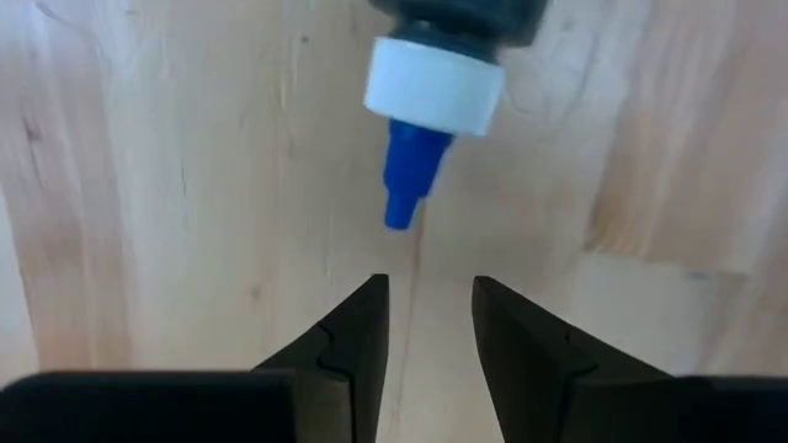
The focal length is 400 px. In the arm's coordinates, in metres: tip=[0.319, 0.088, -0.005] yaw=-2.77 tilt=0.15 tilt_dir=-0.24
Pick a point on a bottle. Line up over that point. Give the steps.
Bottle: pixel (436, 73)
Going straight down, the gripper lands at: (433, 279)
Offset right in the picture ≈ 0.000 m
Offset up in the picture ≈ 0.055 m
Picture right, in the arm's axes = (cos(yaw), sin(yaw)) = (cos(-2.77), sin(-2.77)) = (-0.932, -0.363)
Picture up, in the arm's axes = (-sin(yaw), cos(yaw)) = (0.363, -0.932)
Move = offset right · picture right + offset up · picture up = 0.000 · (-0.932, -0.363) + 0.055 · (0.363, -0.932) = (0.020, -0.051) m
Target = tip + move = (0.319, 0.088) + (0.020, -0.051) = (0.339, 0.037) m
Distance to move = √(0.020² + (-0.051)²) = 0.055 m
Lined up before the move (within 0.02 m)? 0.055 ≥ 0.02, so no
